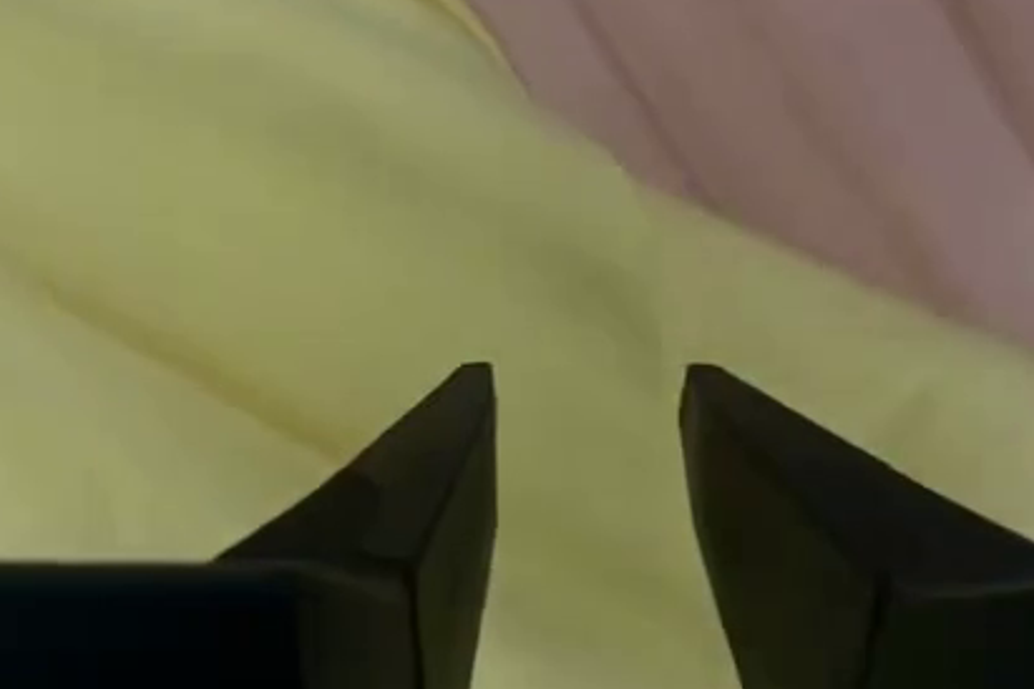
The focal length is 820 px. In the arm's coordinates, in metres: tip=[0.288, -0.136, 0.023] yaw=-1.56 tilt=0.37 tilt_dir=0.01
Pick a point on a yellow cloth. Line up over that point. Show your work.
Yellow cloth: pixel (139, 182)
Going straight down, the gripper lands at: (565, 368)
Gap right in the image ≈ -0.075 m
Gap up in the image ≈ 0.033 m
Image right, in the arm's axes = (cos(yaw), sin(yaw)) = (cos(-1.56), sin(-1.56)) = (0.011, -1.000)
Image up, in the arm's axes = (-sin(yaw), cos(yaw)) = (1.000, 0.011)
Move = gap right · image right + gap up · image up = -0.075 · (0.011, -1.000) + 0.033 · (1.000, 0.011) = (0.032, 0.075) m
New position = tip + move = (0.288, -0.136) + (0.032, 0.075) = (0.320, -0.061) m
Length of the move = √(0.032² + 0.075²) = 0.082 m
Lined up already (within 0.02 m)? 0.082 ≥ 0.02, so no
